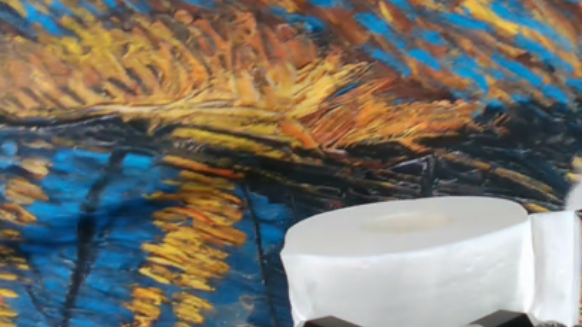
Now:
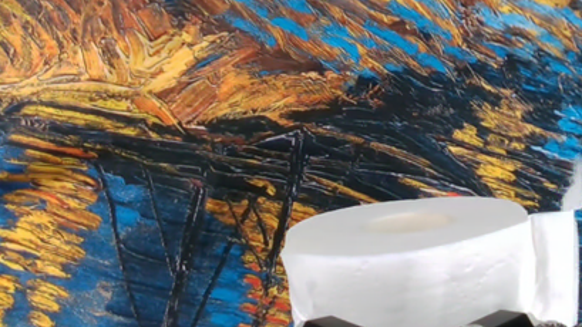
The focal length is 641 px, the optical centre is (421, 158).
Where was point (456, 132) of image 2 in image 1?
[575, 160]
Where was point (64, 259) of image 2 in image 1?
[209, 273]
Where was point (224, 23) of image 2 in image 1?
[363, 53]
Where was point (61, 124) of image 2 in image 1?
[215, 147]
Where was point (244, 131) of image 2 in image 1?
[381, 156]
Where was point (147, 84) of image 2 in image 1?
[292, 110]
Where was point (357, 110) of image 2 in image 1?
[484, 137]
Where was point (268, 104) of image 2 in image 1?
[401, 130]
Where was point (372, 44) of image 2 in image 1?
[500, 75]
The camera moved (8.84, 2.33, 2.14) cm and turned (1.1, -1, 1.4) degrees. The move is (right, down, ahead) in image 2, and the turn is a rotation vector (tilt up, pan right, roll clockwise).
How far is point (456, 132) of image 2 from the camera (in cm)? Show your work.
Match in image 1: (575, 160)
Lens distortion: small
With the camera's turn undone = (575, 160) rotated by (-1.1, 1, -1.4) degrees = (587, 168)
Parallax in x = 587 - 456 = 131 px
Pixels from centre = 587 - 421 = 166 px
Depth = (focal length * move right - pixels from centre * move ahead) / parallax = (641 * 8.84 - 166 * 2.14) / 131 = (5666.44 - 355.24) / 131 = 5311.2 / 131 = 40.5 cm
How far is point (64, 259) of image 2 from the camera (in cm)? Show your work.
Match in image 1: (209, 273)
Lens distortion: small
With the camera's turn undone = (209, 273) rotated by (-1.1, 1, -1.4) degrees = (224, 290)
Parallax in x = 224 - 64 = 160 px
Pixels from centre = 224 - 421 = -197 px
Depth = (focal length * move right - pixels from centre * move ahead) / parallax = (641 * 8.84 - (-197) * 2.14) / 160 = (5666.44 - (-421.58)) / 160 = 6088.02 / 160 = 38.1 cm
